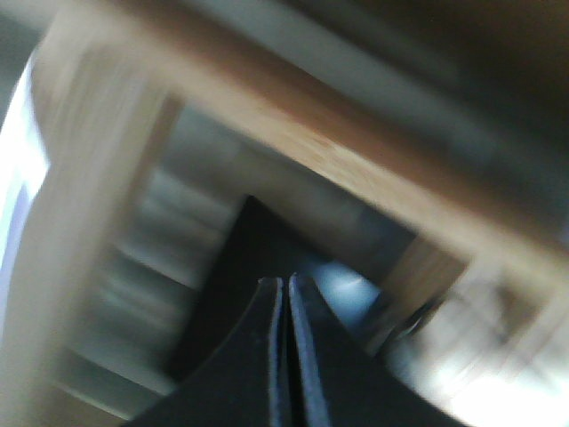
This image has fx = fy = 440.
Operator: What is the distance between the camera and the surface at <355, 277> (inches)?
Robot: About 20.7 inches from the camera.
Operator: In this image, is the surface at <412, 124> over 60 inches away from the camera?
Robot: No.
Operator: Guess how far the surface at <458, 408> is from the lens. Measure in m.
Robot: I'd estimate 0.322 meters.
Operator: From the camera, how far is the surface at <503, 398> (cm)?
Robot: 29.5 centimeters.
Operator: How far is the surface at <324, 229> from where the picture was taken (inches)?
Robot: Roughly 22.0 inches from the viewpoint.
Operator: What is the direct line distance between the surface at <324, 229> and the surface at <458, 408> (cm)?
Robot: approx 27.4 centimeters
